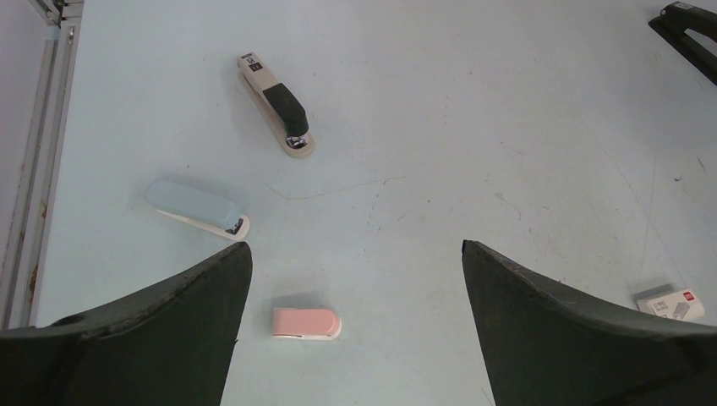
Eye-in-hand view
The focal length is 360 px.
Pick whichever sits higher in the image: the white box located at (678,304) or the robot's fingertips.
The robot's fingertips are higher in the image.
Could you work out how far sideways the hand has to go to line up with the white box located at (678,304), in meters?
Close to 0.330 meters to the right.
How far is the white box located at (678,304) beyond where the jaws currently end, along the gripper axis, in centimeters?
About 7.4 centimeters, forward only.
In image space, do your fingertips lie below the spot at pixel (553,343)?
No.
